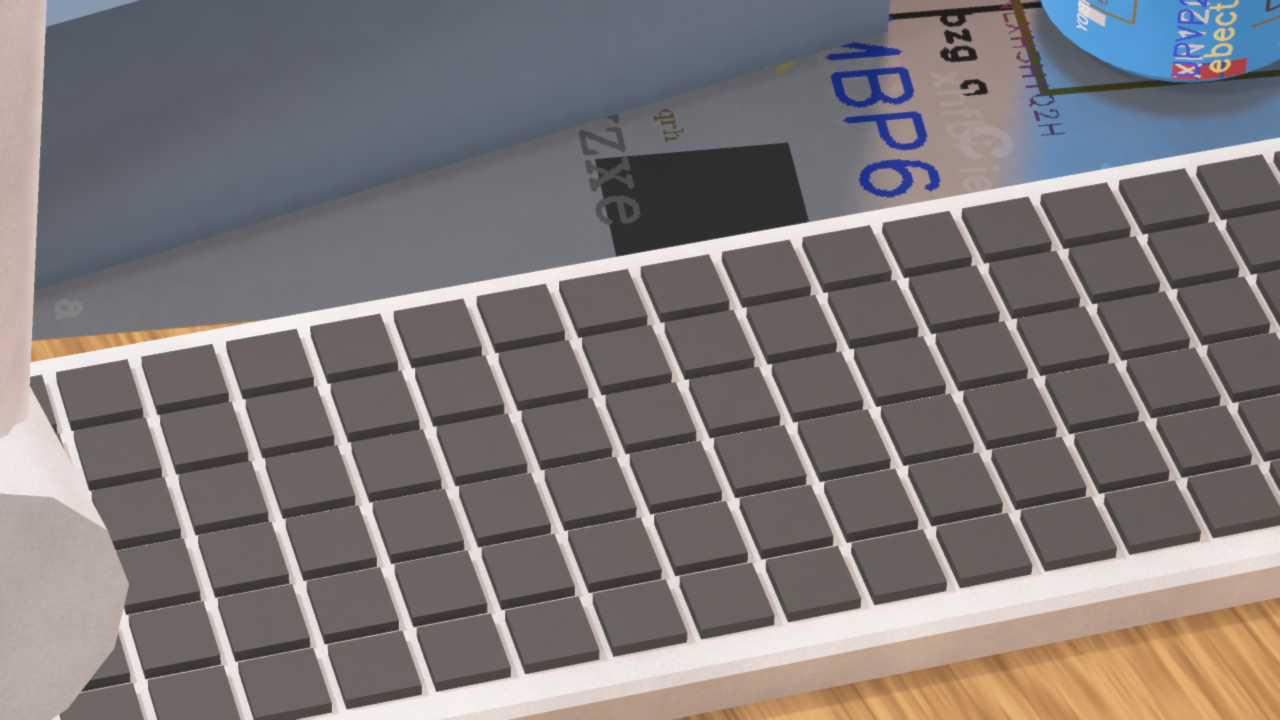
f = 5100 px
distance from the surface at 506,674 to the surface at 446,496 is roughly 5.2 cm
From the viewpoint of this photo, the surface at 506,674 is 105.4 cm away.
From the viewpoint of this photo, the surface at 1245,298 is 113.9 cm away.
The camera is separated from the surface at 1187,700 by 107.4 cm.
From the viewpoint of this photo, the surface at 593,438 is 110.3 cm away.
